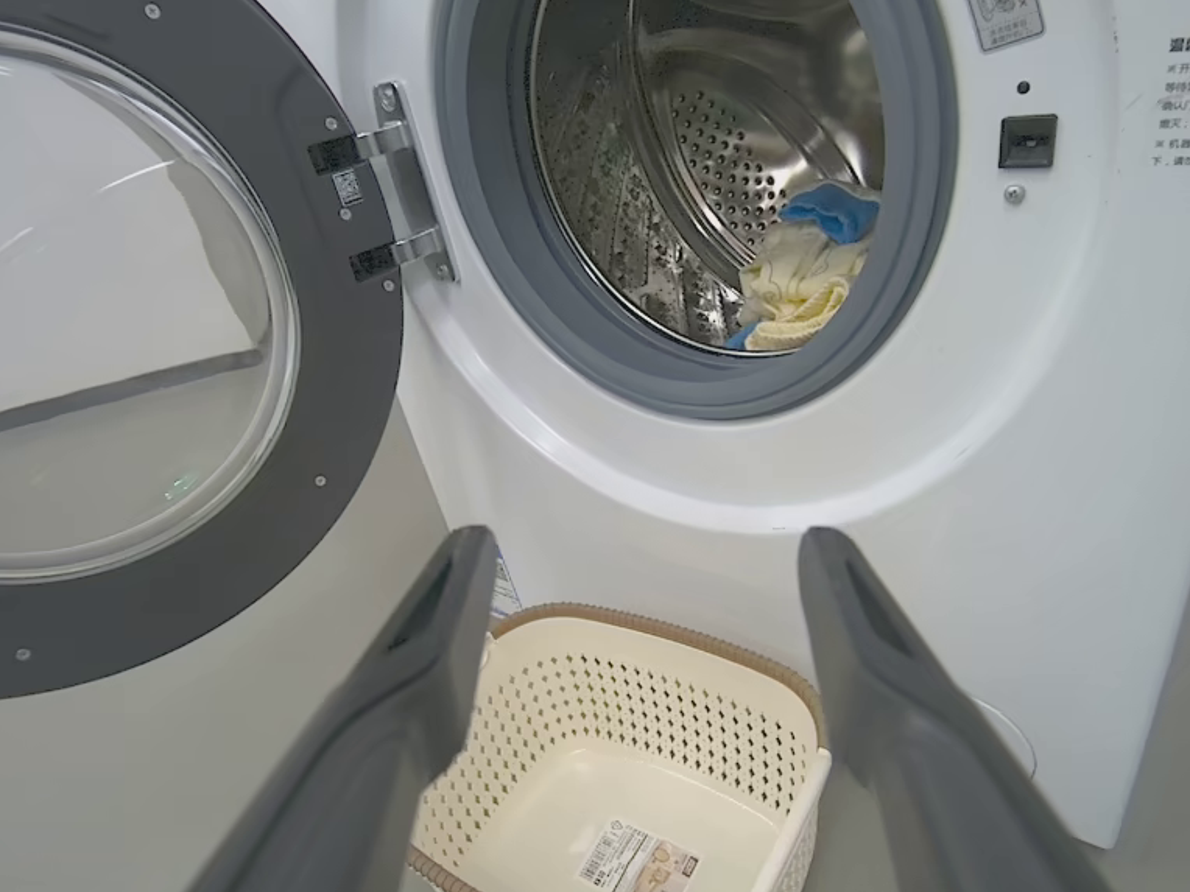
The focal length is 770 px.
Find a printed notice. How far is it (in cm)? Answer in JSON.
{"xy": [640, 864], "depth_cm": 54.0}
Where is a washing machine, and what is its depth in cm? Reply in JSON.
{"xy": [94, 210], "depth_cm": 40.5}
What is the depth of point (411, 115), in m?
0.506
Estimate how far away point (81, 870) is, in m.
0.611
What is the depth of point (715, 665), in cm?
54.2
